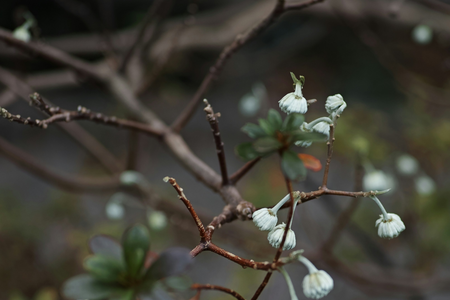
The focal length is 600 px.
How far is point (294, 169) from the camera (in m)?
0.331
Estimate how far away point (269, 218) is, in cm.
39.5
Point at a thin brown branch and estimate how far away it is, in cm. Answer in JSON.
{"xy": [217, 141], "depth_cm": 42.4}
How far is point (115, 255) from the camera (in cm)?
34.1
